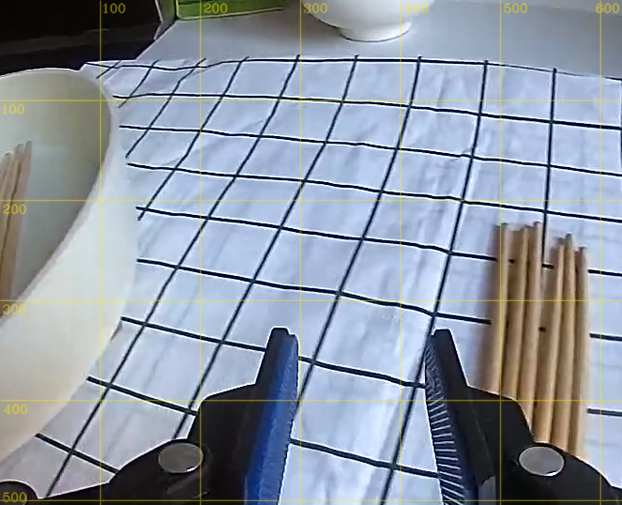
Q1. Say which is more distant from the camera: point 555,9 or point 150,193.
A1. point 555,9

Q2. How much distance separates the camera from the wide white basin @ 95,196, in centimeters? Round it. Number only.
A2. 24

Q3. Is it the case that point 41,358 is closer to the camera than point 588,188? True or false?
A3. True.

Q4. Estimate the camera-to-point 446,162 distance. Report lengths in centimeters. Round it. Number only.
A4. 33

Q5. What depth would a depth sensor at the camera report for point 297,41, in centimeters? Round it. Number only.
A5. 48

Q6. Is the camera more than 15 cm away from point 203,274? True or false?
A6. True.

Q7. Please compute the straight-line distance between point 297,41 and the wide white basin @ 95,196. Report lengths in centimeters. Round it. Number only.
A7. 31

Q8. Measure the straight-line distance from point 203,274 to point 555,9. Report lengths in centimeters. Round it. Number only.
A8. 40

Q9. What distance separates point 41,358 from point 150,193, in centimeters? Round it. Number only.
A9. 17

